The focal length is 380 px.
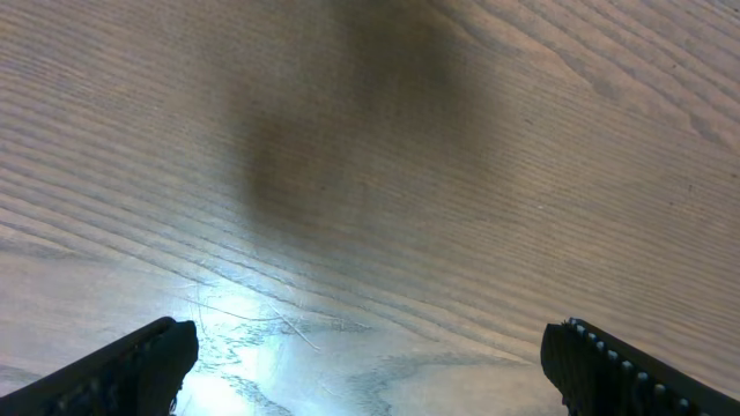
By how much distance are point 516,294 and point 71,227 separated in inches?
9.91

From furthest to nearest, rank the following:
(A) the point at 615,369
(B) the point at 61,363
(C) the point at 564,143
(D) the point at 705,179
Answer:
(D) the point at 705,179, (C) the point at 564,143, (B) the point at 61,363, (A) the point at 615,369

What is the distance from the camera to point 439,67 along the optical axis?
8.76 inches

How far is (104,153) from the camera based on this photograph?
19.0 cm

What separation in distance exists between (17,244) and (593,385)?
0.247 m

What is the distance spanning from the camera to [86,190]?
0.189 m

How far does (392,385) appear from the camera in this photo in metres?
0.222

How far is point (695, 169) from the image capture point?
0.260 meters

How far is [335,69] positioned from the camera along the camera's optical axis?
0.694 ft

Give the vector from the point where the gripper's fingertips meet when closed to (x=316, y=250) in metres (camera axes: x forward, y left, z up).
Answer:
(0.116, 0.031, 0.010)

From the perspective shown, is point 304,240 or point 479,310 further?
point 479,310

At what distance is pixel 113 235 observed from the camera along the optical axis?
192 millimetres

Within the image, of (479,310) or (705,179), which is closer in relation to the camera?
(479,310)

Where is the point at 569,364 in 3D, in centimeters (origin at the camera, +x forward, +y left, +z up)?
(8.7, -4.6, -3.6)

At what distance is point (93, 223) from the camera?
0.190 m

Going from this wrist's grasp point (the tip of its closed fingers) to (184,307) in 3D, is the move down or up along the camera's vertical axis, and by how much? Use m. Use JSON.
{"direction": "down", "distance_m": 0.019}

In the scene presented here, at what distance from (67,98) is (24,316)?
111 millimetres

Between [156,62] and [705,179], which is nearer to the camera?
[156,62]

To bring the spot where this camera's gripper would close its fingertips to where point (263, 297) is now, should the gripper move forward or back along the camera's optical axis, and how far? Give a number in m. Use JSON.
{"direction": "forward", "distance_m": 0.112}

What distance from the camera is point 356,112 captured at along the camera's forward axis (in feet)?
0.702

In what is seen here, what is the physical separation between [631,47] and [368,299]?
0.784 ft

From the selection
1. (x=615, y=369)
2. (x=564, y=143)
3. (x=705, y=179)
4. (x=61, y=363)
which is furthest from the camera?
(x=705, y=179)

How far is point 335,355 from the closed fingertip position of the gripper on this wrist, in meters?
0.132

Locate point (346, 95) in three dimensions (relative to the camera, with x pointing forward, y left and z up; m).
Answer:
(0.213, 0.015, 0.064)

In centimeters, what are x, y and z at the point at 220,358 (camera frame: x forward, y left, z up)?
(20.3, 8.3, -8.2)

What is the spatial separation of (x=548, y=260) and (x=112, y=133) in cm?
26.1

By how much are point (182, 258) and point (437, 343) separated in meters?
0.153
